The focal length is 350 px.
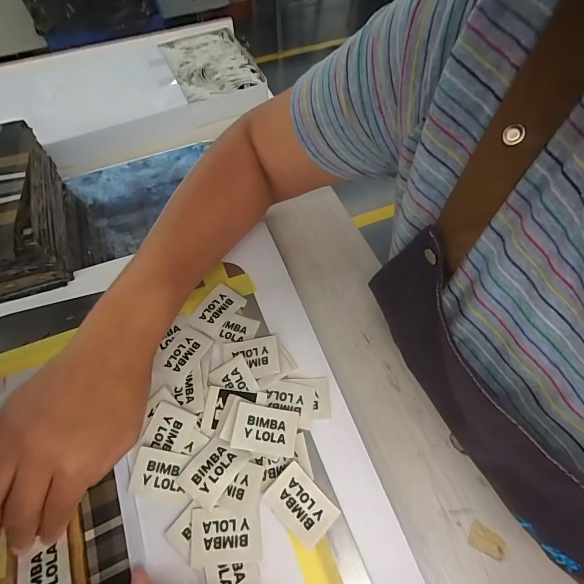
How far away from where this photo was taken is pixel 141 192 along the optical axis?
41.4cm

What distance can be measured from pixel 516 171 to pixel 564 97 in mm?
38

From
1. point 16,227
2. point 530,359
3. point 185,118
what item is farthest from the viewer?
point 185,118

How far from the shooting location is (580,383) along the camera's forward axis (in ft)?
0.612

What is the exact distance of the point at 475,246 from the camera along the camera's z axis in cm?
22.1

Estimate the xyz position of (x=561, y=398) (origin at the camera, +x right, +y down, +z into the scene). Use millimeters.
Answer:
(149, 59, 192)

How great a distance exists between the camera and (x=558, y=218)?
18.5 cm

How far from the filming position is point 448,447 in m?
0.293

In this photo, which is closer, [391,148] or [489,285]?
[489,285]

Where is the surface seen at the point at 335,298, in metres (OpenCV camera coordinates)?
(0.046, 0.007, 0.365)

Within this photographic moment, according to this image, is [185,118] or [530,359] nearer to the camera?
[530,359]

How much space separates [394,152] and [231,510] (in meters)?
0.295

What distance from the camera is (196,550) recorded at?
0.243m

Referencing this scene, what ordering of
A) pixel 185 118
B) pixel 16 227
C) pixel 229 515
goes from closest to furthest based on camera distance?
pixel 229 515 → pixel 16 227 → pixel 185 118

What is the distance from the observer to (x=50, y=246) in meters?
0.310

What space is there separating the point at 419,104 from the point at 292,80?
2184mm

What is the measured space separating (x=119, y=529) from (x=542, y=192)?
13.79 inches

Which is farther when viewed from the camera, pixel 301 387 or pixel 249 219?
pixel 249 219

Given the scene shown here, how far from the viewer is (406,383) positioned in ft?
1.060

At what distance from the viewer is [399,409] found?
308 mm

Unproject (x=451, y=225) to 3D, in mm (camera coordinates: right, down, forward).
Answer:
(102, -43, 224)

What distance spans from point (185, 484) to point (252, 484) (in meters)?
0.051

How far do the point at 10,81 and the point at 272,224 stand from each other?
0.402 m
